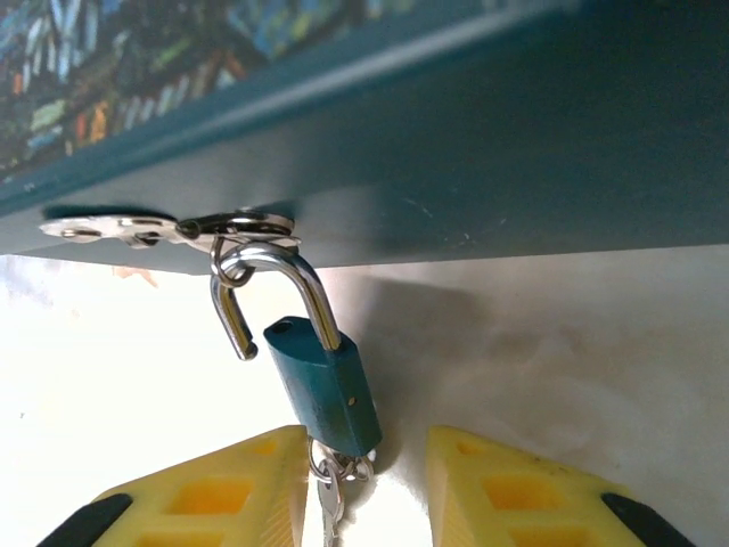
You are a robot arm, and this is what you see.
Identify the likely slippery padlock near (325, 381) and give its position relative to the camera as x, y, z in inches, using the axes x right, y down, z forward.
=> (-0.3, 0.7, 3.2)
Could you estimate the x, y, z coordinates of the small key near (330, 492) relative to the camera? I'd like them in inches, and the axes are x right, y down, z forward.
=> (-0.3, 2.0, 4.2)
